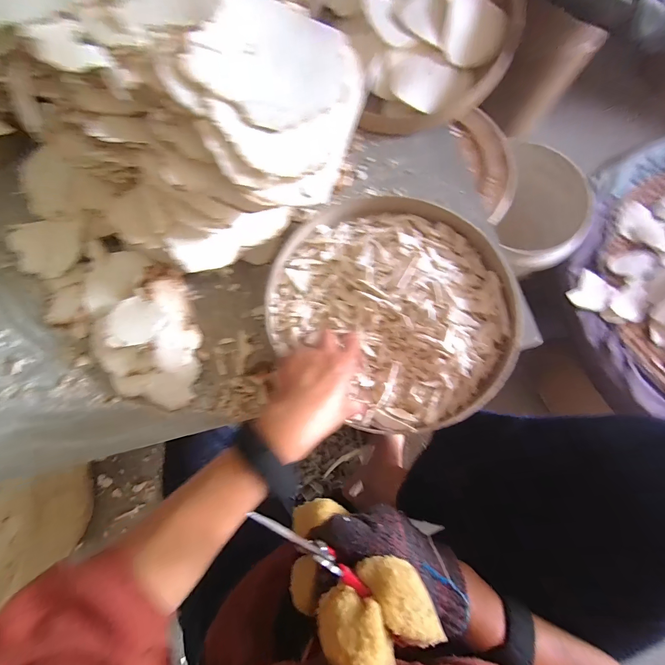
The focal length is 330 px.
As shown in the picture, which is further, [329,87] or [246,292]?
[246,292]

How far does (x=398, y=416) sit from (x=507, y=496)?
17.5 centimetres

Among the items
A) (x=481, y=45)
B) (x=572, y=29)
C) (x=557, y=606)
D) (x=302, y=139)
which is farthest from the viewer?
(x=572, y=29)

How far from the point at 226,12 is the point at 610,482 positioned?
1.898ft

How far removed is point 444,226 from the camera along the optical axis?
0.457 meters

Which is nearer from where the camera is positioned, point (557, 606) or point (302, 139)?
point (302, 139)

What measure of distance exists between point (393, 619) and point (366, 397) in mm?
211

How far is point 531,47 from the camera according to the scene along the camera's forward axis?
940 millimetres

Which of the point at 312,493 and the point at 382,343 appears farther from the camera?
the point at 312,493

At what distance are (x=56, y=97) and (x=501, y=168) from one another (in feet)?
1.850

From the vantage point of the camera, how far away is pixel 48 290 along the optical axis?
1.452ft

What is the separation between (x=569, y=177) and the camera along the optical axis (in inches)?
29.38

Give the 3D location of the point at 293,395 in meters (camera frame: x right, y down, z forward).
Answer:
(-0.036, 0.058, 0.293)

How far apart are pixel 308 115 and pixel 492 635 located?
471 mm

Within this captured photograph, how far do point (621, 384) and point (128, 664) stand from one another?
82.8cm

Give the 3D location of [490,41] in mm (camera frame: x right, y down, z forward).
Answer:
(221, -407, 479)

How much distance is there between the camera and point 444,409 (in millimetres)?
393

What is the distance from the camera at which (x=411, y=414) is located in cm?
38.3

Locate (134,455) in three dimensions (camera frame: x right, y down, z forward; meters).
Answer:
(-0.571, 0.356, 0.911)

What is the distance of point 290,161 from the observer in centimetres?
31.5

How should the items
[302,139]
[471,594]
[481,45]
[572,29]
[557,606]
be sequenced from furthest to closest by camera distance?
1. [572,29]
2. [481,45]
3. [557,606]
4. [302,139]
5. [471,594]

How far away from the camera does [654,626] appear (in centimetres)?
29.6

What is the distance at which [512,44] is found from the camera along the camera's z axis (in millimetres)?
481
